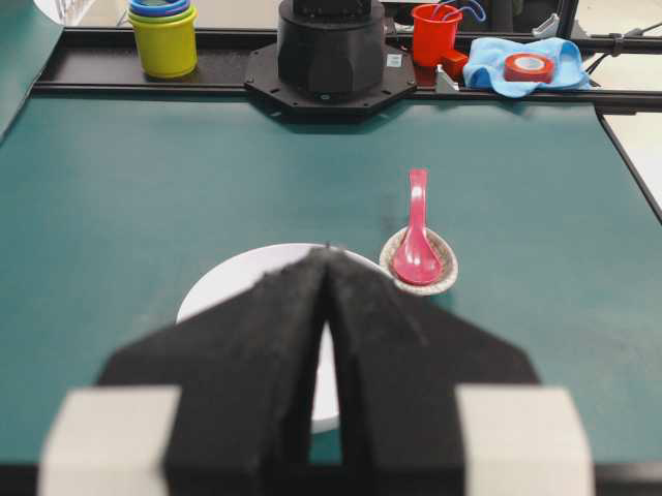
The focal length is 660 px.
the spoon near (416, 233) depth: 56 cm.
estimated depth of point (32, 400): 45 cm.
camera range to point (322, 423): 42 cm.
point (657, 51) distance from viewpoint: 104 cm.
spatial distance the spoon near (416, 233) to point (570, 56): 51 cm.
